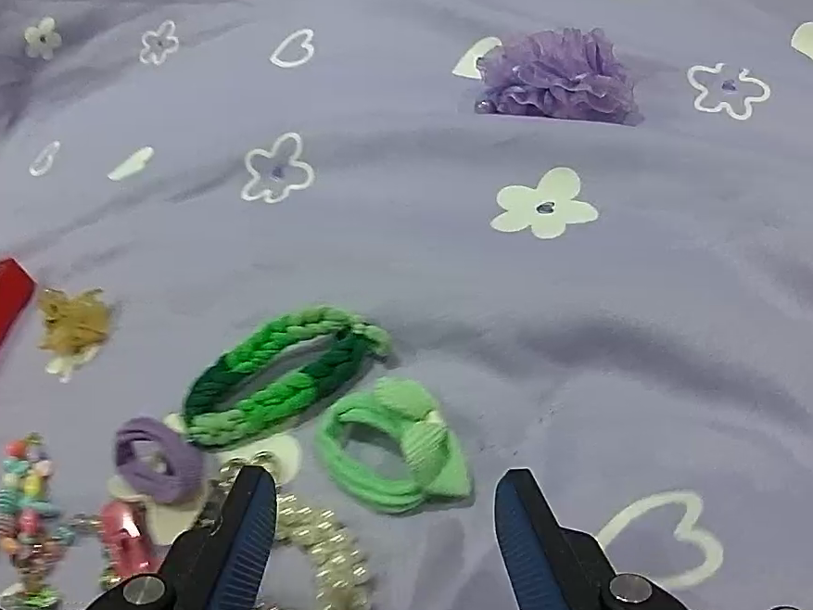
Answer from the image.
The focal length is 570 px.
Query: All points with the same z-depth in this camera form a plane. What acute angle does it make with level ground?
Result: 41 degrees.
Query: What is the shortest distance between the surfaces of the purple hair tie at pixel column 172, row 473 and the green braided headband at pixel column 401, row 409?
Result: 3.8 cm.
